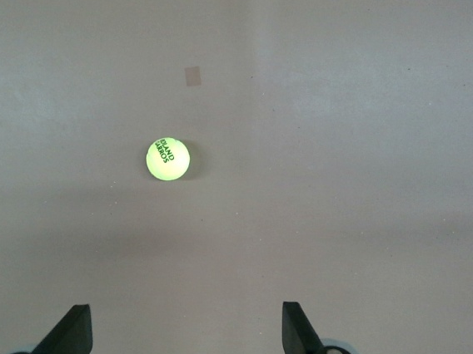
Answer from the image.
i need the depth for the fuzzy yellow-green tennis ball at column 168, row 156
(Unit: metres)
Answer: Roughly 0.484 m.
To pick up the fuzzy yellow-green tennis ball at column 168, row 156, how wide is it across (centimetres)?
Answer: Probably around 6.5 cm.
